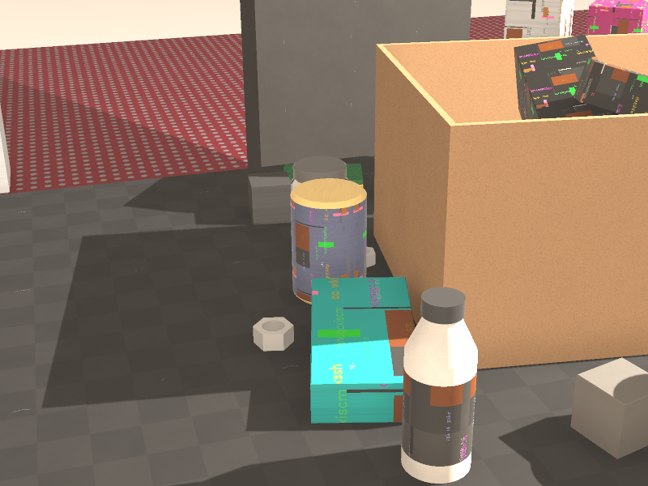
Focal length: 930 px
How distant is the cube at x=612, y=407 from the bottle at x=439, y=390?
around 14 centimeters
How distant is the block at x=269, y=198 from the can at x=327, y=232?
around 23 centimeters
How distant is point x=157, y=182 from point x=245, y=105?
around 119 centimeters
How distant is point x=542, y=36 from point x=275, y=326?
around 46 centimeters
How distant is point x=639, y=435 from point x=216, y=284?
around 45 centimeters
